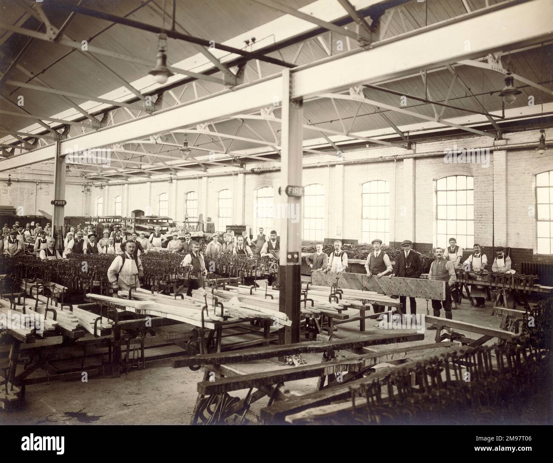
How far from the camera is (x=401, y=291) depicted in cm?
876

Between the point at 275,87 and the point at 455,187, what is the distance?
9.05m

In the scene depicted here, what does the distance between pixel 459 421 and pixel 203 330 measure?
3415 mm

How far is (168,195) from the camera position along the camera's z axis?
25531 millimetres

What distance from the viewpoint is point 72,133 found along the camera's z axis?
44.2ft

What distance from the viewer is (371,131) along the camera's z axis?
1467cm

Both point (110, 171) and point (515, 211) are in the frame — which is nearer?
point (515, 211)

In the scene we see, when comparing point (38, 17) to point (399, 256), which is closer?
point (38, 17)

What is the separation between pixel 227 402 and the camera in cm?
403

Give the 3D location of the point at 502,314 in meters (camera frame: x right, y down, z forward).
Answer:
(3.48, 1.27, 6.36)

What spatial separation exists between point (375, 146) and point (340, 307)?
9994 mm

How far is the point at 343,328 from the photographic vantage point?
28.2 feet

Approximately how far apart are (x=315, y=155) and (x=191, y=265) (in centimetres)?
980

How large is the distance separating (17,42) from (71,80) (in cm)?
205

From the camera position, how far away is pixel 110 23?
8.31 metres

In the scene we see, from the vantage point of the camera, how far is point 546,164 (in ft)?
38.3

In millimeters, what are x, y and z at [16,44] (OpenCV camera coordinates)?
(-5468, -3937, 8703)

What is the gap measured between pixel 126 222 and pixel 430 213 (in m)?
15.5

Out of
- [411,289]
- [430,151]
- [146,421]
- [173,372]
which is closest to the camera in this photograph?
[146,421]

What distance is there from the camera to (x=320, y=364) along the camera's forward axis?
3855mm

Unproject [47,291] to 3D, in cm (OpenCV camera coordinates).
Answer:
(-392, 103, 708)

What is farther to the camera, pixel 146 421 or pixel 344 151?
pixel 344 151

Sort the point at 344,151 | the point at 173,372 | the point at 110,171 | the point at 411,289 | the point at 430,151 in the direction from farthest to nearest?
the point at 110,171, the point at 344,151, the point at 430,151, the point at 411,289, the point at 173,372
